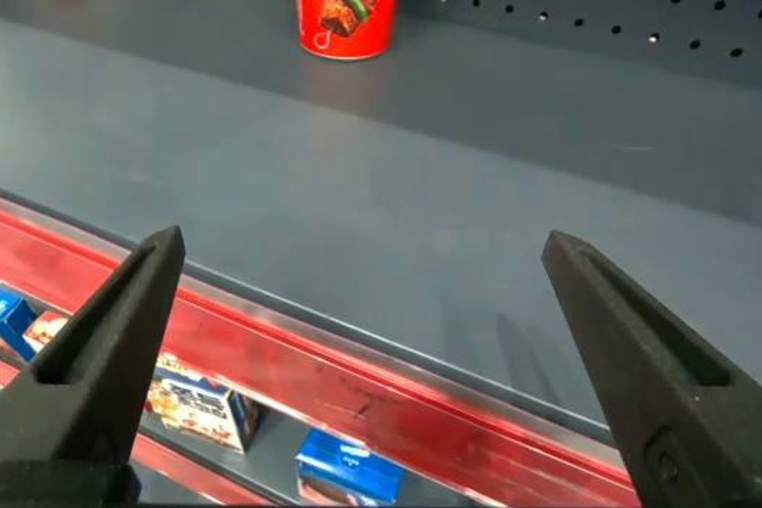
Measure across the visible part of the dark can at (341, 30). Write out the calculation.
True size ≈ 6.1 cm
Opposite edges: (299, 30), (391, 30)
Size in pixels = 391 - 299 = 92 px
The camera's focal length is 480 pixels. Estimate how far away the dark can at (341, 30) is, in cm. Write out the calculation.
Distance = focal length · true size / size in pixels = 480 · 6.1 / 92 = 31.8 cm
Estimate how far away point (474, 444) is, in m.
0.174
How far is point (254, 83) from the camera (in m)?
0.283
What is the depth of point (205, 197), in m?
0.225
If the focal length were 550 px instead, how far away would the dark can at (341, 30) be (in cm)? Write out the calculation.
Distance = focal length · true size / size in pixels = 550 · 6.1 / 92 = 36.5 cm
